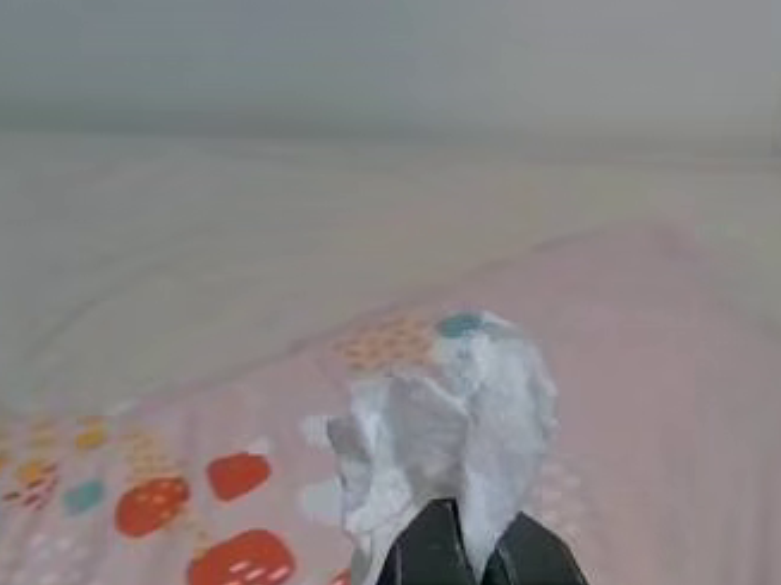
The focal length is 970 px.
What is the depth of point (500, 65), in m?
0.88
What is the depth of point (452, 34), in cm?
86.7
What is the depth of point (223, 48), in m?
0.89
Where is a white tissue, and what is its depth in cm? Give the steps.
Position in the image: (462, 428)
Edge pixels: (339, 475), (547, 445)
Apparent size = √((547 - 339)² + (475 - 445)²) = 210 px
Physical size ≈ 2.6 cm
Depth = focal length × physical size / apparent size = 970 × 2.6 / 210 = 12.0 cm
